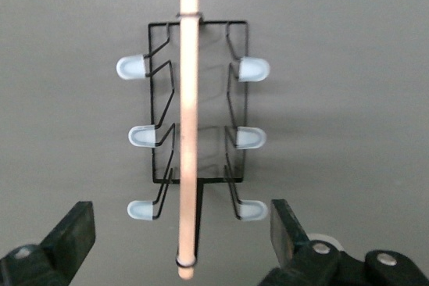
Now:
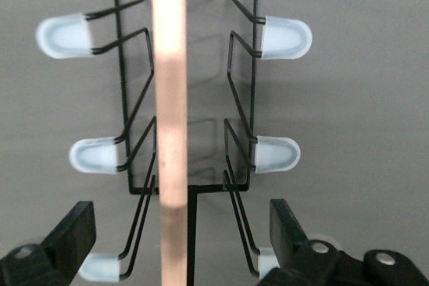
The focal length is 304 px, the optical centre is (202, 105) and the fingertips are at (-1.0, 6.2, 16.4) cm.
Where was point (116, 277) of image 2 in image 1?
[151, 217]
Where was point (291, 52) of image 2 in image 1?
[256, 78]
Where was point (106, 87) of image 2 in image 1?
[139, 101]
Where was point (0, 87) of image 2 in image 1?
[63, 101]
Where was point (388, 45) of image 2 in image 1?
[346, 73]
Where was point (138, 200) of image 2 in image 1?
[160, 186]
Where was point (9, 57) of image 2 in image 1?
[72, 79]
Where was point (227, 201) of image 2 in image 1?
[226, 190]
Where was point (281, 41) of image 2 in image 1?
[251, 71]
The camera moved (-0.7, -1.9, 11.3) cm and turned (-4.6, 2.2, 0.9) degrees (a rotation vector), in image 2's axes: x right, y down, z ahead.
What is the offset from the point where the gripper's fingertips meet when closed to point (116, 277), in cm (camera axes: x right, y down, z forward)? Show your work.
Same point in image 1: (151, 217)
Lens distortion: small
Corrected for the turn = (151, 217) rotated by (4.6, -2.2, -0.9) degrees = (142, 192)
Disparity in y = 192 − 277 = -85 px
Pixels from centre = 192 − 105 = 87 px
Depth = (focal length × move down − pixels from centre × move ahead) ÷ disparity = (304 × (-1.9) − 87 × 11.3) ÷ (-85) = (-577.6 − 983.1) ÷ (-85) = -1560.7 ÷ (-85) = 18.4 cm
Right of the camera = (x − centre x) × depth ÷ focal length = (116 − 202) × 18.4 ÷ 304 = -5.2 cm
Down from the camera = (y − centre y) × depth ÷ focal length = (277 − 105) × 18.4 ÷ 304 = 10.4 cm
From the fingertips = (right, down, depth) − fingertips = (-5.2, 10.4, 18.4) − (-1.0, 6.2, 16.4) = (-4.2, 4.2, 2.0) cm
Between the fingers? no
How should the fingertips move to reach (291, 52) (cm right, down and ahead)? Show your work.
Same point in image 1: (256, 78)
Lens distortion: small
Corrected for the turn = (256, 78) rotated by (4.6, -2.2, -0.9) degrees = (244, 53)
Disparity in x = 244 − 291 = -47 px
Pixels from centre = 244 − 202 = 42 px
Depth = (focal length × move right − pixels from centre × move ahead) ÷ disparity = (304 × (-0.7) − 42 × 11.3) ÷ (-47) = (-212.8 − 474.6) ÷ (-47) = -687.4 ÷ (-47) = 14.6 cm
Right of the camera = (x − centre x) × depth ÷ focal length = (291 − 202) × 14.6 ÷ 304 = 4.3 cm
Down from the camera = (y − centre y) × depth ÷ focal length = (52 − 105) × 14.6 ÷ 304 = -2.5 cm
From the fingertips = (right, down, depth) − fingertips = (4.3, -2.5, 14.6) − (-1.0, 6.2, 16.4) = (5.3, -8.7, -1.8) cm
Between the fingers? no
